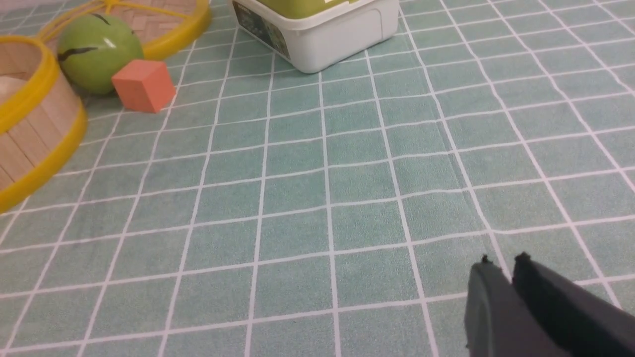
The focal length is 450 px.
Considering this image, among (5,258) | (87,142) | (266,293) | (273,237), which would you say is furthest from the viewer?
(87,142)

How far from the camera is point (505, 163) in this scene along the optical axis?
313 millimetres

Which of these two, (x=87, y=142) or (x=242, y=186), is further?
(x=87, y=142)

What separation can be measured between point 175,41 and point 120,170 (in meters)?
0.207

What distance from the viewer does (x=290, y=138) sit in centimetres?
37.2

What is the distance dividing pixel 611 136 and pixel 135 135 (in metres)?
0.384

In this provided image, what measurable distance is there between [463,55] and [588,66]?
10.4 cm

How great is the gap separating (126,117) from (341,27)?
222mm

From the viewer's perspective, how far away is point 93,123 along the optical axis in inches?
17.03

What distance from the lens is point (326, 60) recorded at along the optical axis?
0.437 m

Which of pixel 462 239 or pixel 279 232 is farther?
pixel 279 232

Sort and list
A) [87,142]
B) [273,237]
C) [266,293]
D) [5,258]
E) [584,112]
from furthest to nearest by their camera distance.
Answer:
[87,142] > [584,112] > [5,258] > [273,237] > [266,293]

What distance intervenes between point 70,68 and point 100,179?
133 mm

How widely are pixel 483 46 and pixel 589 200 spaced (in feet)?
0.691

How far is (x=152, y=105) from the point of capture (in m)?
0.424

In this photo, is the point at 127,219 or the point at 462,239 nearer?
the point at 462,239

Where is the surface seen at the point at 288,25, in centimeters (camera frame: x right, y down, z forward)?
(-3.4, -14.3, 40.1)

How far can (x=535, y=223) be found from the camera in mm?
273

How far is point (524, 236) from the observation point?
0.267m

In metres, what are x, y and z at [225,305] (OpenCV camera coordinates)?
(-0.059, 0.069, 0.263)

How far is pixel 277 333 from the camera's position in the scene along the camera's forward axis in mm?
244

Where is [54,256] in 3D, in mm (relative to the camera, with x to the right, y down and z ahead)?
(-188, 48, 313)

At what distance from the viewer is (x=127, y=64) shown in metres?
0.434
